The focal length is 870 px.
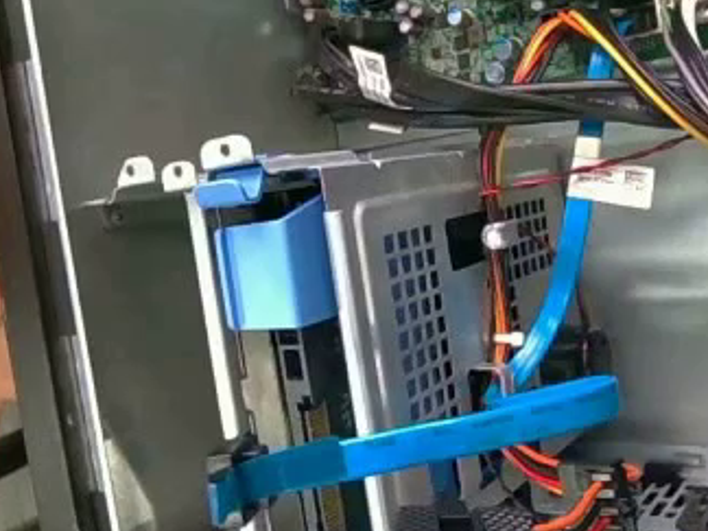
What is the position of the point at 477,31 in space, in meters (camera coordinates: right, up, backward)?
(0.047, 0.088, -0.321)

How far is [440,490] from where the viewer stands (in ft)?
0.783

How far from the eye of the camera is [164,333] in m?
0.285

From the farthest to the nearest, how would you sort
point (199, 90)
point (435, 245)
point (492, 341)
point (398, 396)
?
point (199, 90) → point (492, 341) → point (435, 245) → point (398, 396)

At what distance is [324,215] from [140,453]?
10.2 cm

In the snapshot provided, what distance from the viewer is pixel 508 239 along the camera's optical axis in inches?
10.50

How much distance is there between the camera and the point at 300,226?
213mm

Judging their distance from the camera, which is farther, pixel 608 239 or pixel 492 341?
pixel 608 239

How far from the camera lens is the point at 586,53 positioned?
29.0 centimetres

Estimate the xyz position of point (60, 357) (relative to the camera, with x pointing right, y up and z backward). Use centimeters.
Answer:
(-8.1, -2.5, -24.8)

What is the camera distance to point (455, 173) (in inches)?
10.38

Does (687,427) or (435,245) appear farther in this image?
(687,427)

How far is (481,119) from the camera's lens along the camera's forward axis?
0.266m

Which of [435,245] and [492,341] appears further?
[492,341]

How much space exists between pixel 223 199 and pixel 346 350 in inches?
1.87

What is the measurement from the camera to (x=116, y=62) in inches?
10.63

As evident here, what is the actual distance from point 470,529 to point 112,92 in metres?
0.178

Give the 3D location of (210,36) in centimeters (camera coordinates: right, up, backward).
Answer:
(-5.2, 8.4, -31.5)

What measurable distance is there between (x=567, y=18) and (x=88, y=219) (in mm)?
157

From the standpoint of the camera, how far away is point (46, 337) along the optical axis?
24.6cm

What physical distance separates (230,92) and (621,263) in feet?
0.524

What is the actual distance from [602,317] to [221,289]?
0.540 ft

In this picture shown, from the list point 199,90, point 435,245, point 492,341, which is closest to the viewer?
point 435,245
